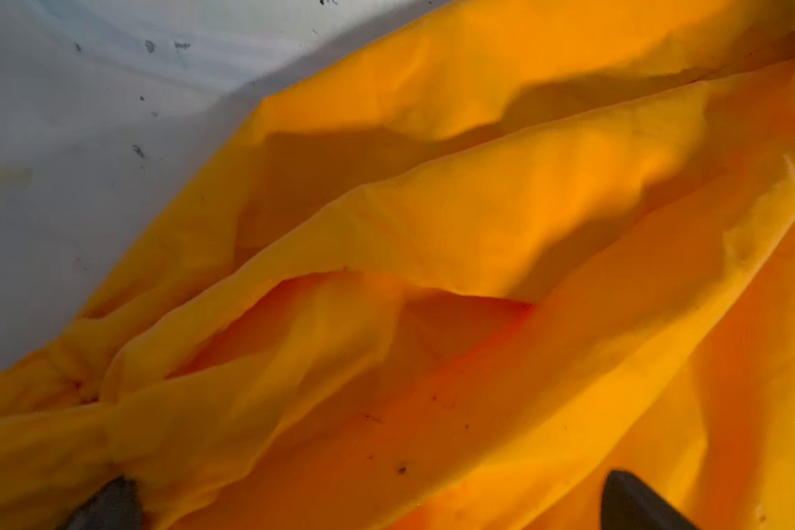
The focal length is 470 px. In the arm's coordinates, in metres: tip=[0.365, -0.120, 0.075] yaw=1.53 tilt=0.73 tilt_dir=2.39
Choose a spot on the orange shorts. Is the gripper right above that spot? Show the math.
Orange shorts: at (514, 237)
Where the gripper would land: (299, 436)
Gap right in the picture ≈ 0.075 m
Gap up in the picture ≈ 0.049 m
Picture right, in the arm's axes = (cos(yaw), sin(yaw)) = (cos(1.53), sin(1.53)) = (0.041, 0.999)
Picture up, in the arm's axes = (-sin(yaw), cos(yaw)) = (-0.999, 0.041)
Move = gap right × picture right + gap up × picture up = 0.075 × (0.041, 0.999) + 0.049 × (-0.999, 0.041) = (-0.046, 0.077) m
New position = tip + move = (0.365, -0.120) + (-0.046, 0.077) = (0.319, -0.043) m
Distance to move = √((-0.046)² + 0.077²) = 0.090 m
Lined up (within 0.02 m)? 0.090 ≥ 0.02, so no
